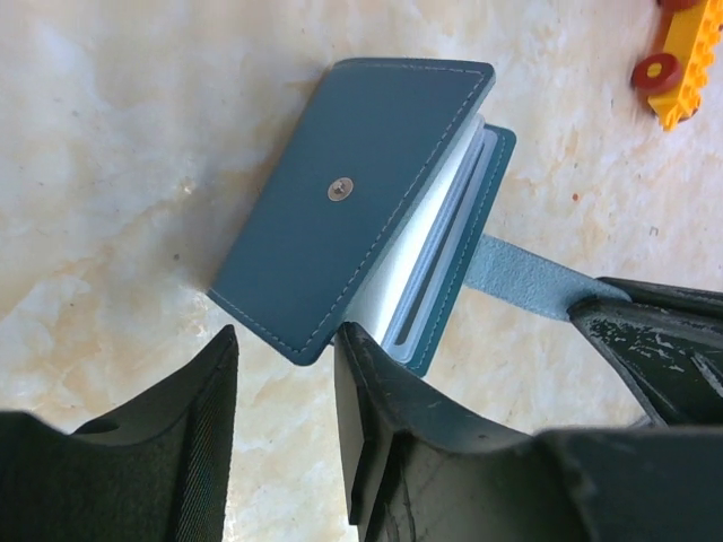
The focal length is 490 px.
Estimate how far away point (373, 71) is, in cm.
17.6
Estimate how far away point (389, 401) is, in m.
0.089
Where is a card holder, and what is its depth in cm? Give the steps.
Pixel: (353, 251)
Edge pixels: (303, 364), (433, 60)
Size in pixels = √((433 − 303)² + (364 − 60)²) = 331 px
True size ≈ 10.6 cm
Depth = focal length × true size ÷ size in pixels = 490 × 10.6 ÷ 331 = 15.7 cm
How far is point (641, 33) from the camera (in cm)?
34.9
